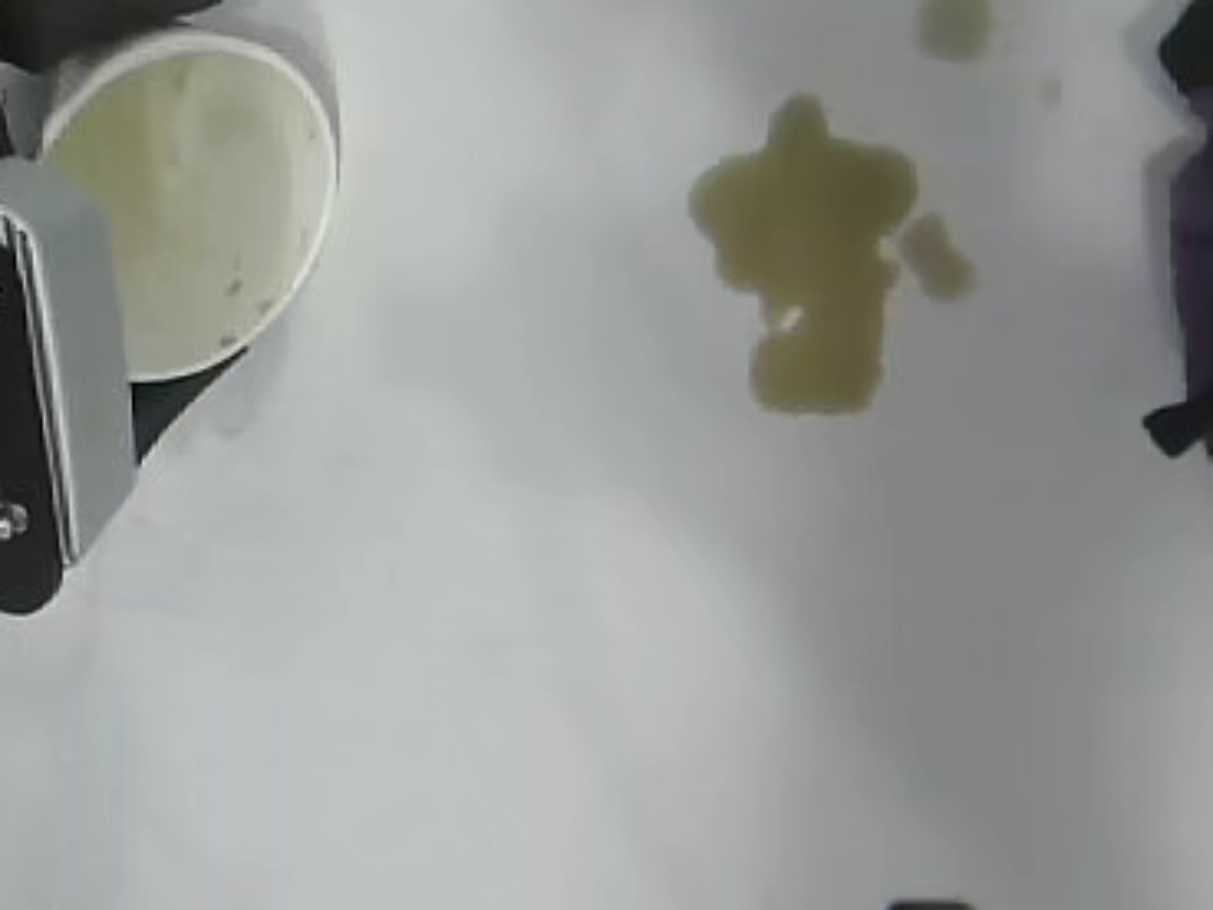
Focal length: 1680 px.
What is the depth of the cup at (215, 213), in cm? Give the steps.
Physical span ≈ 7.8 cm
Endpoints: (156, 35), (257, 339)
Apparent span = √((257 - 156)² + (339 - 35)²) = 320 px
Distance = focal length · physical span / apparent span = 1680 · 7.8 / 320 = 41.0 cm
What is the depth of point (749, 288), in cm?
34.8
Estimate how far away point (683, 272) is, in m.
0.358
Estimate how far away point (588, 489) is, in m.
0.384
